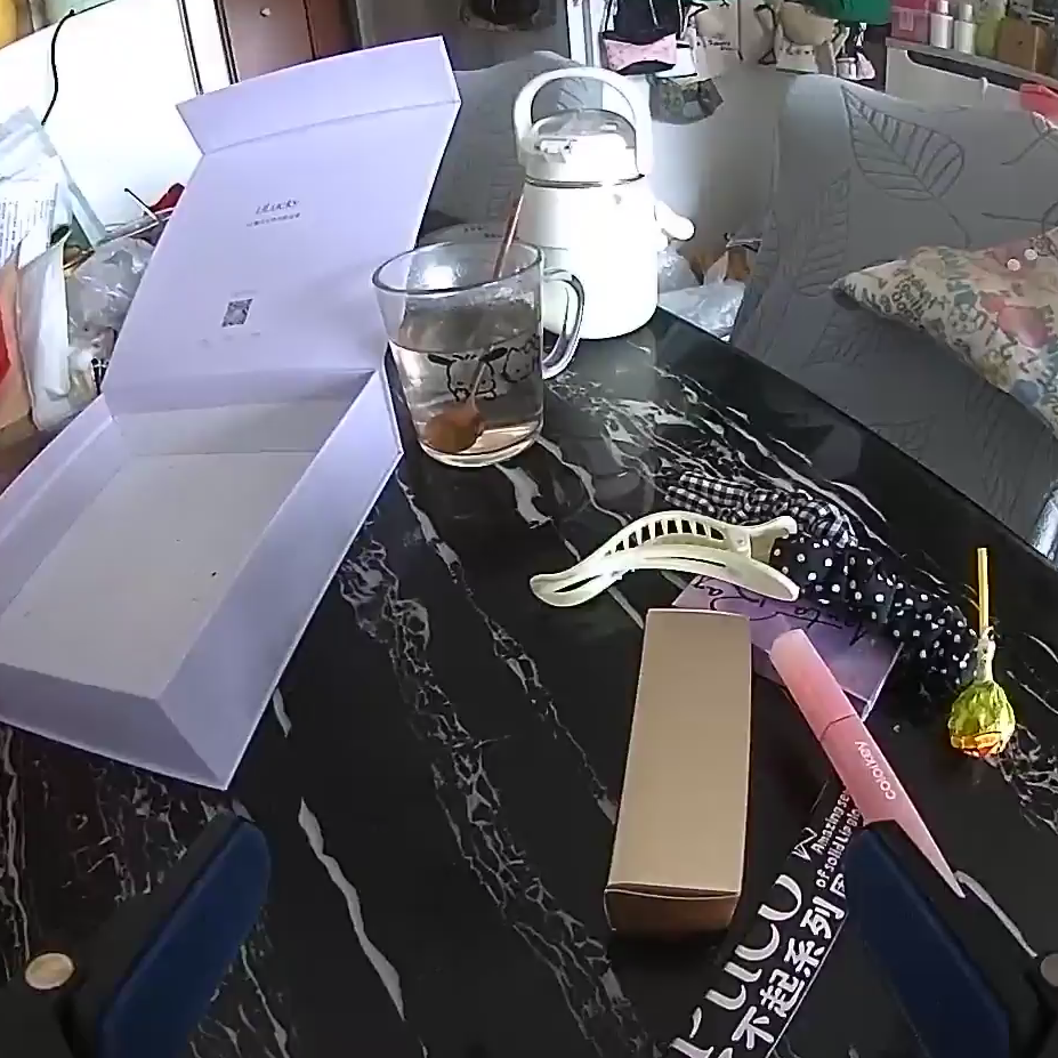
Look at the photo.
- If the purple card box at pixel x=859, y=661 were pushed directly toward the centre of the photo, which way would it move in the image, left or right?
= left
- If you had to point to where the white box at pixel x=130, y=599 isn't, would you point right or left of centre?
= right
